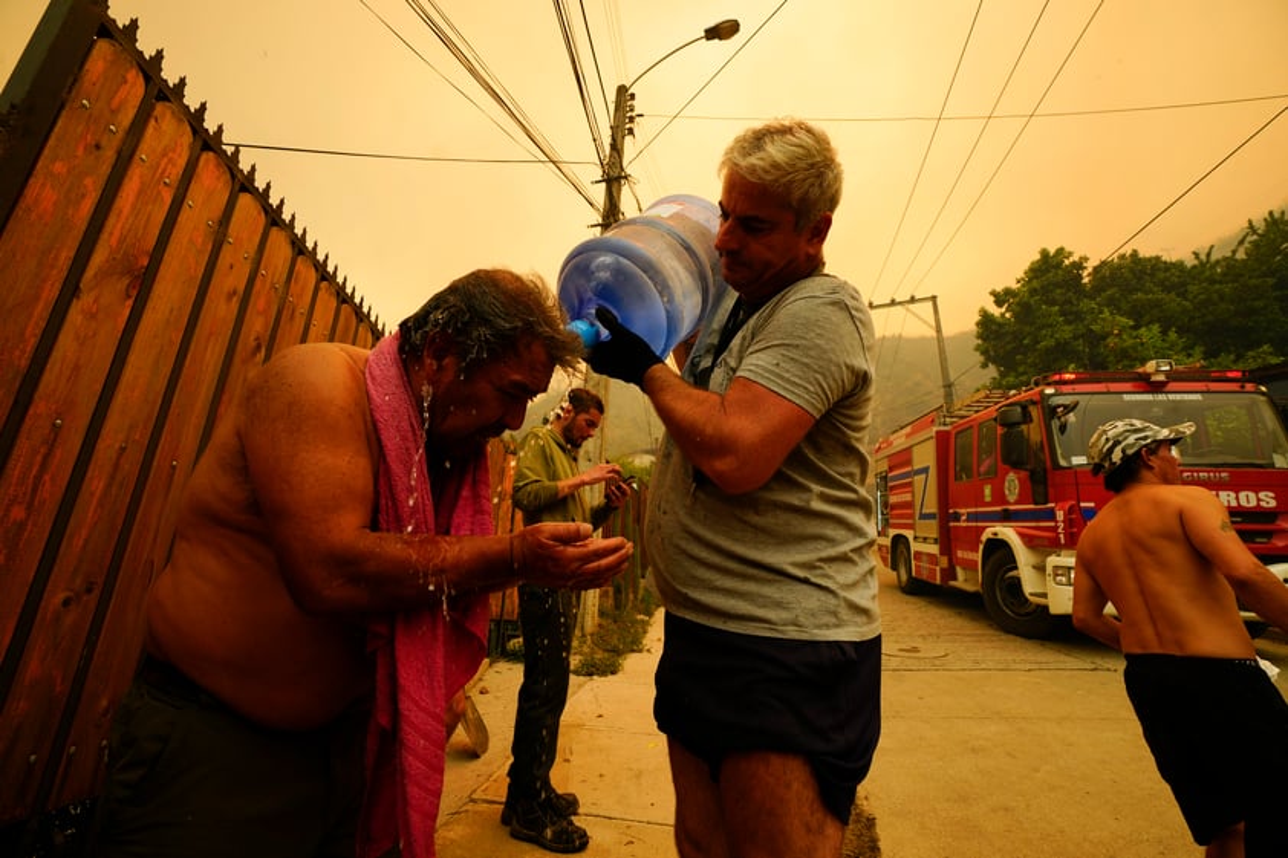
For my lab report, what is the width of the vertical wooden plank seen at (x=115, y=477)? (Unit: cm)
About 14.9 cm, judging by the image.
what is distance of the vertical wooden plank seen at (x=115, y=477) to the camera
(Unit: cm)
193.4 cm from the camera.
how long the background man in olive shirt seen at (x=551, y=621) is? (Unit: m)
1.779 m, roughly.
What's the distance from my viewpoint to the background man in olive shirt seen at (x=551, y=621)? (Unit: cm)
Roughly 289.5 cm.
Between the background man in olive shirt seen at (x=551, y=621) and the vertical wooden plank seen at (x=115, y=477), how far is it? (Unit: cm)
~154.3 cm
